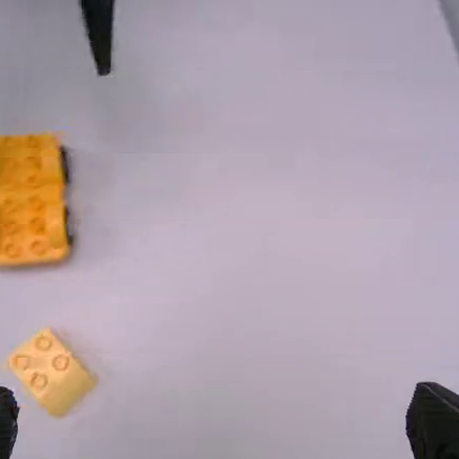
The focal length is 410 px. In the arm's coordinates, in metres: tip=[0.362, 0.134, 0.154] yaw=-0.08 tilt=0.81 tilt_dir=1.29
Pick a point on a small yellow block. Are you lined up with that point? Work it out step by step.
Small yellow block: pixel (44, 363)
Going straight down, the gripper lands at: (160, 404)
Offset right in the picture ≈ -0.072 m
Offset up in the picture ≈ 0.024 m
Picture right, in the arm's axes = (cos(yaw), sin(yaw)) = (cos(-0.08), sin(-0.08)) = (0.997, -0.080)
Picture up, in the arm's axes = (-sin(yaw), cos(yaw)) = (0.080, 0.997)
Move = offset right × picture right + offset up × picture up = -0.072 × (0.997, -0.080) + 0.024 × (0.080, 0.997) = (-0.070, 0.030) m
Target = tip + move = (0.362, 0.134) + (-0.070, 0.030) = (0.292, 0.164) m
Distance to move = √((-0.070)² + 0.030²) = 0.076 m
Lined up (within 0.02 m)? 0.076 ≥ 0.02, so no
